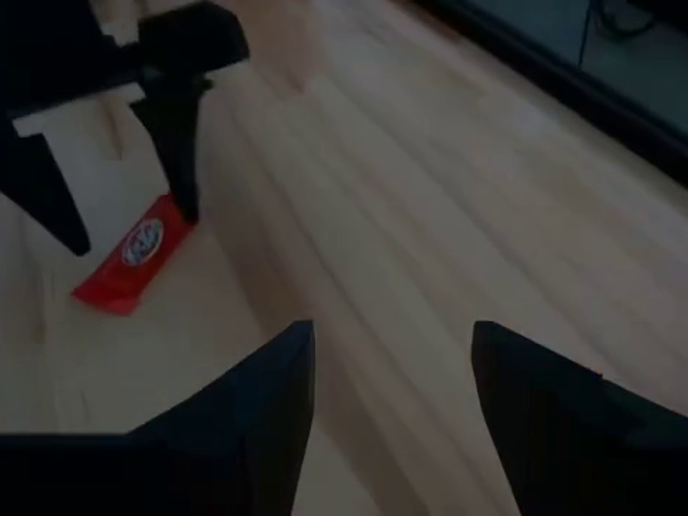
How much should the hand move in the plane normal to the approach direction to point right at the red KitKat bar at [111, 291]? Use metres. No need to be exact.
0.15 m to the left, 0.05 m down
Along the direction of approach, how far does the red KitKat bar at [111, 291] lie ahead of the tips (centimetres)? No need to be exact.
around 15 cm
